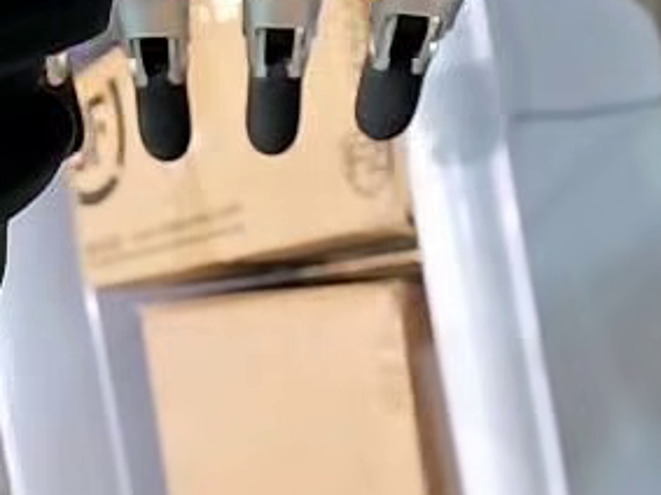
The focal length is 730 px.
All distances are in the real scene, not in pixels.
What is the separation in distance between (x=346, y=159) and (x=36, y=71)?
0.787 feet

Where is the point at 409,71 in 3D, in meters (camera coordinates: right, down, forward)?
(0.016, -0.036, 0.154)

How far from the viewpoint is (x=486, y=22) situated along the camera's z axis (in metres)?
0.254

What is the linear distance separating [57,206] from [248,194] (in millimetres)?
245

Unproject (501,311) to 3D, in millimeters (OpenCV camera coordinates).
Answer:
(58, 22, 263)

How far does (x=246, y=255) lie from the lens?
0.361 m

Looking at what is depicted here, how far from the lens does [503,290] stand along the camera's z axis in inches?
10.33

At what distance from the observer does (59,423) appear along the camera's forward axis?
0.531 meters

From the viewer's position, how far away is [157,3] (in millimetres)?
135

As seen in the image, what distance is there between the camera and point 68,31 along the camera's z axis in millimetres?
61

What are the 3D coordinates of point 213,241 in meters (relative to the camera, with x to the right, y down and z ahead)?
(-0.059, -0.003, 0.366)

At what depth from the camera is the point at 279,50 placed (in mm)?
156

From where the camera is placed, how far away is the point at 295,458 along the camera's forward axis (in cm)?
40.2

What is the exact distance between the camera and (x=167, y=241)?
1.294ft
